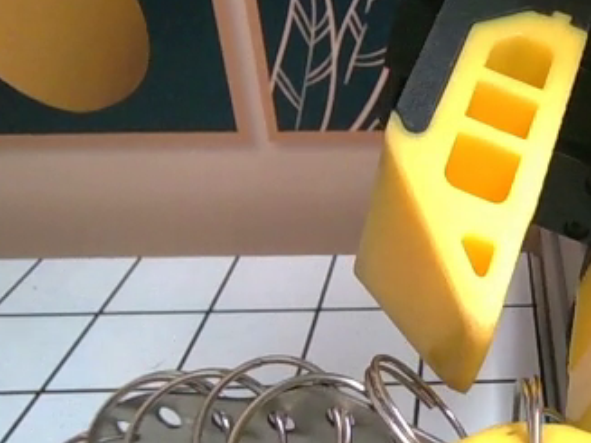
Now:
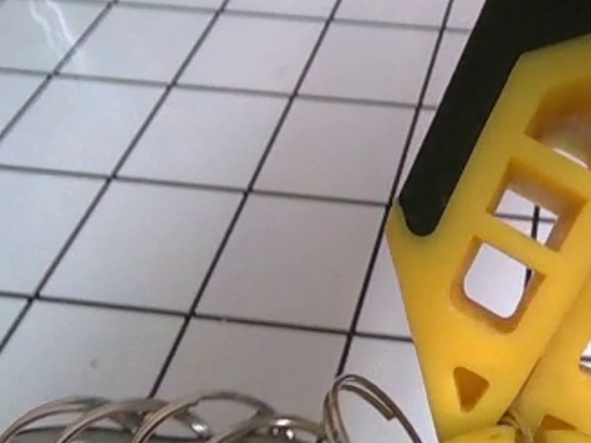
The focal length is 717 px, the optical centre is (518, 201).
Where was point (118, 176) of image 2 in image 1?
out of view
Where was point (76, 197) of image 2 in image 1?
out of view
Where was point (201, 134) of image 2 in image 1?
[68, 439]
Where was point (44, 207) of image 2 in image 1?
out of view
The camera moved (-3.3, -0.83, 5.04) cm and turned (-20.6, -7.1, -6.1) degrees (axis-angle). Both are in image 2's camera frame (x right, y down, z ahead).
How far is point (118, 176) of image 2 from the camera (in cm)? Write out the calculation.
Match in image 1: out of view, so can't triangulate
Depth ≈ 49.9 cm
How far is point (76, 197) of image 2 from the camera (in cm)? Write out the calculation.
Match in image 1: out of view, so can't triangulate
Depth ≈ 48.6 cm
